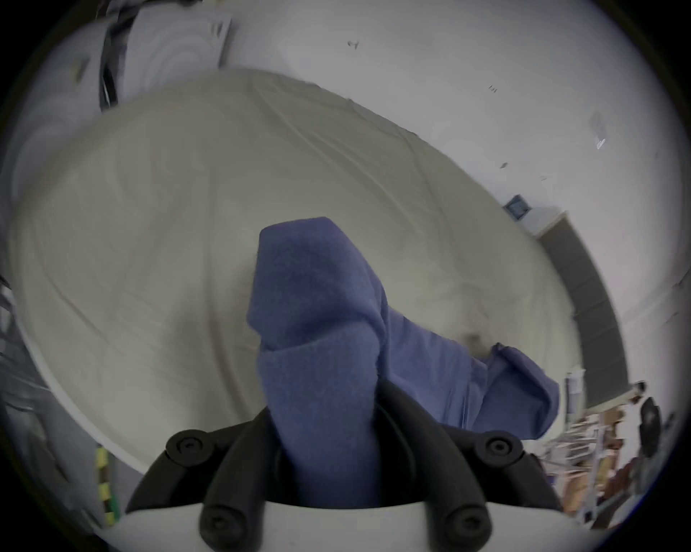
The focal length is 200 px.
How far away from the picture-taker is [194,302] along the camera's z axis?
0.127m

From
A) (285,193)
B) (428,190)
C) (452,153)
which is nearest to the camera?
(285,193)

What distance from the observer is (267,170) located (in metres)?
0.213

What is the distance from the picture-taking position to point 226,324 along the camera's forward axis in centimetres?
13.2

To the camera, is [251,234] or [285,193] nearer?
[251,234]

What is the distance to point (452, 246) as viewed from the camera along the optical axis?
0.294 m

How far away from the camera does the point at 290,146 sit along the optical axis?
25.3 cm

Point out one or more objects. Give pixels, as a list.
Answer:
- shirt (318, 316)

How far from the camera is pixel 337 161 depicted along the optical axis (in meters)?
0.277

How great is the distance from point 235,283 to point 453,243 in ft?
1.017

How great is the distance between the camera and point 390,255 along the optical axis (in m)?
0.225

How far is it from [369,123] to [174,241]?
57.3 cm

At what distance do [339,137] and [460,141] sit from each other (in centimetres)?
84.7

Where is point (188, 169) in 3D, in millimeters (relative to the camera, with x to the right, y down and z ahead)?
(-182, -125, 169)

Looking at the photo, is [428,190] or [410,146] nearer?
[428,190]

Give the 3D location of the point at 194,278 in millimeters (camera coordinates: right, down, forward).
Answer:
(-120, 1, 134)

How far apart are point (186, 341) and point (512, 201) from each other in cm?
150.5

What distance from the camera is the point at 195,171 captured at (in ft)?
0.563
